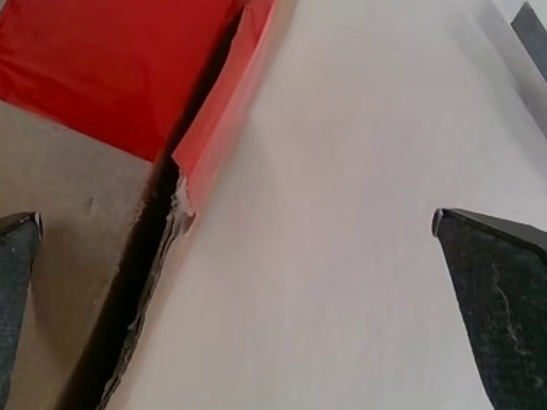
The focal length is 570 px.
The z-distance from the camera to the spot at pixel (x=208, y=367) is 149 mm.
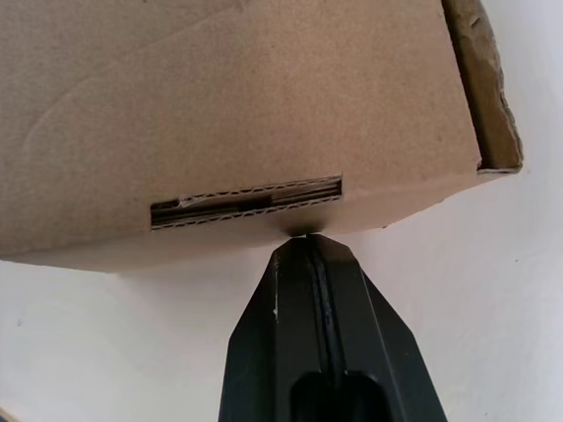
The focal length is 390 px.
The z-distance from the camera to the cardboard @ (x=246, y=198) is 62 mm.
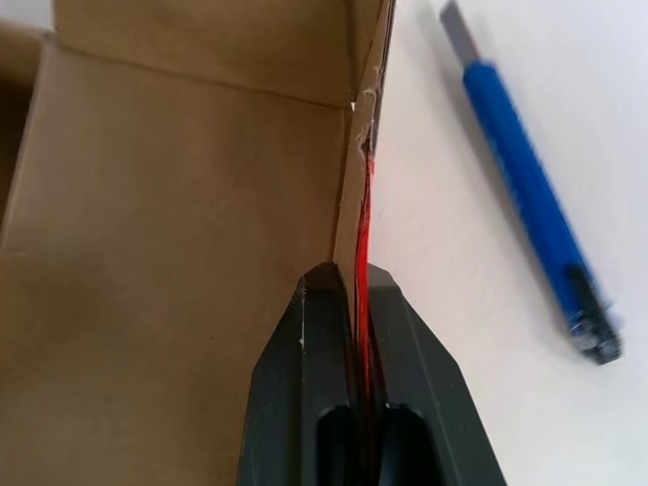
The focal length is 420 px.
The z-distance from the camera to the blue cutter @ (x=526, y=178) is 146 mm.
